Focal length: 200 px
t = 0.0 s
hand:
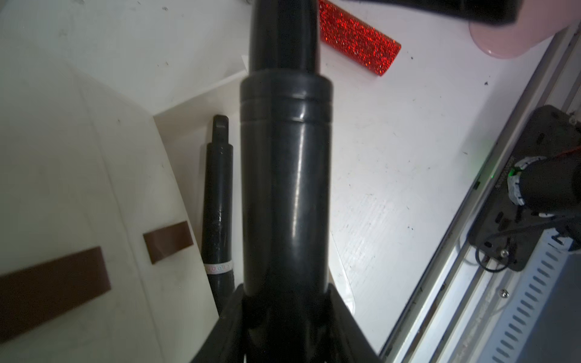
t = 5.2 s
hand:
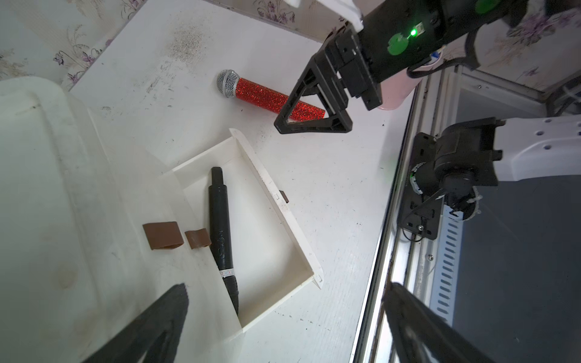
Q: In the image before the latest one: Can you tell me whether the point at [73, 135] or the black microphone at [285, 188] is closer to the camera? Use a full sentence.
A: Of the black microphone at [285, 188] and the point at [73, 135], the one nearer the lens is the black microphone at [285, 188].
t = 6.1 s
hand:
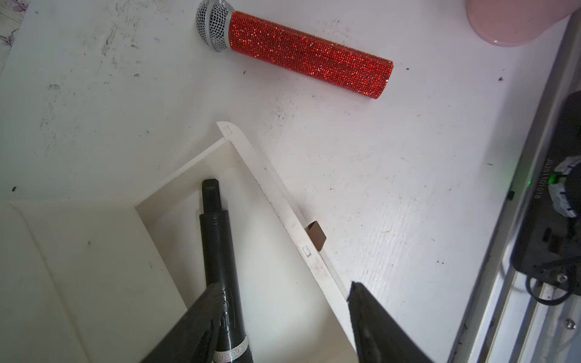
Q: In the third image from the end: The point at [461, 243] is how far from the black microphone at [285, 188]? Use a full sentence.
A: The segment joining the black microphone at [285, 188] and the point at [461, 243] has a length of 32.1 centimeters.
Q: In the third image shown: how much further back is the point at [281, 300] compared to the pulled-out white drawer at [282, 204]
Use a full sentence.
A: Taking the pulled-out white drawer at [282, 204] as the reference, the point at [281, 300] is farther away by 6.4 centimeters.
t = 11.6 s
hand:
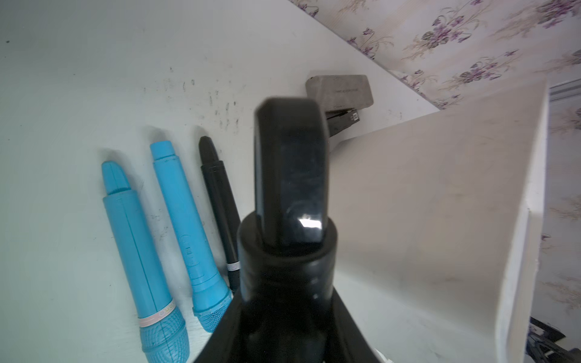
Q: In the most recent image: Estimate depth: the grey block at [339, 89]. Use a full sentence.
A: The range from the camera to the grey block at [339, 89] is 40.6 centimeters.
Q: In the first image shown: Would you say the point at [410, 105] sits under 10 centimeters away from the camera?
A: No.
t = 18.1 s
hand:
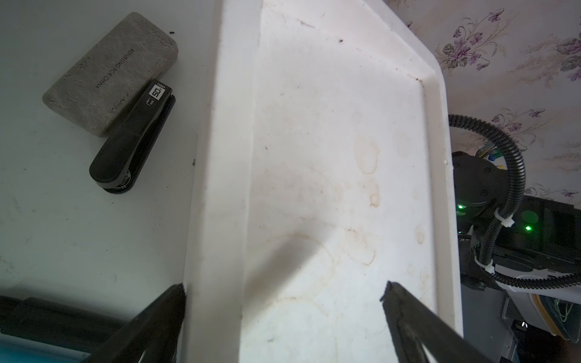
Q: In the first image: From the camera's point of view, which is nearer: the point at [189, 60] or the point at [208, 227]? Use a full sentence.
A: Comparing how far the point at [189, 60] and the point at [208, 227] are from the camera, the nearer is the point at [208, 227].
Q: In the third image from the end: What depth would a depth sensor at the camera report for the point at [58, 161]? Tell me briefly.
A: The point at [58, 161] sits 29.0 centimeters from the camera.
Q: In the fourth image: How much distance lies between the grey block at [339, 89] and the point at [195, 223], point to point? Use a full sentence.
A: The direct distance between the grey block at [339, 89] and the point at [195, 223] works out to 34.4 centimeters.
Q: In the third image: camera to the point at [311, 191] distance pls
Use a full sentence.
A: In camera coordinates, the point at [311, 191] has a depth of 25.4 centimeters.
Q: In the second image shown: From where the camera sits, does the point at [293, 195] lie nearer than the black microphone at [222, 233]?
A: No.
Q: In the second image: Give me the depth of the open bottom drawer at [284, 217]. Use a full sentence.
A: From where the picture was taken, the open bottom drawer at [284, 217] is about 30.8 centimeters away.
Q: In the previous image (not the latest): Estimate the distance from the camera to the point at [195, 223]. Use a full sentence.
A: The estimated depth of the point at [195, 223] from the camera is 26.2 centimeters.
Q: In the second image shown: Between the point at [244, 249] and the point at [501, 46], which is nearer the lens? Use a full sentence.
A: Of the point at [501, 46] and the point at [244, 249], the one in front from the camera's view is the point at [244, 249].
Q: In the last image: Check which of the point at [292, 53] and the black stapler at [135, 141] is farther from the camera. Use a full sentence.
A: Ranking the point at [292, 53] and the black stapler at [135, 141] by depth, the farther comes out as the black stapler at [135, 141].
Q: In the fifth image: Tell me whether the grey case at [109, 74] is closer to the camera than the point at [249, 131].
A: No.
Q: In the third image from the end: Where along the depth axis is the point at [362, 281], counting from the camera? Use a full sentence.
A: The distance between the lens and the point at [362, 281] is 24.3 centimeters.
